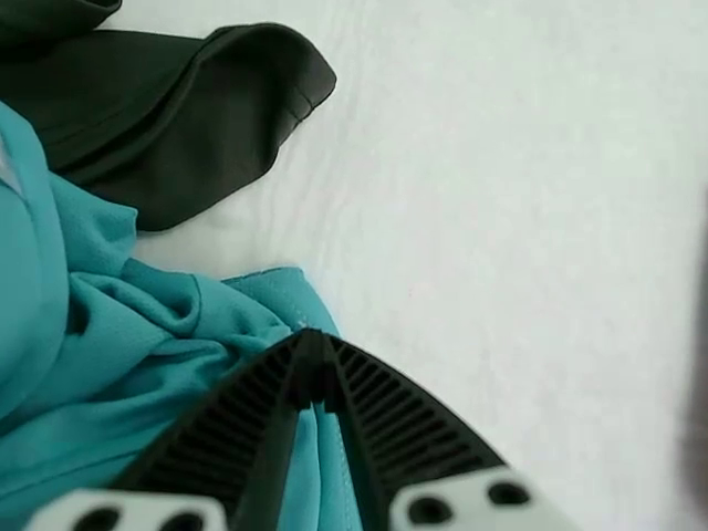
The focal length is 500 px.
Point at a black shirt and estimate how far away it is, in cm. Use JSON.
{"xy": [166, 100], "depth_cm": 15.2}
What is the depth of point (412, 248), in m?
0.170
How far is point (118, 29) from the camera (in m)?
0.181
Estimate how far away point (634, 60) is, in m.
0.183
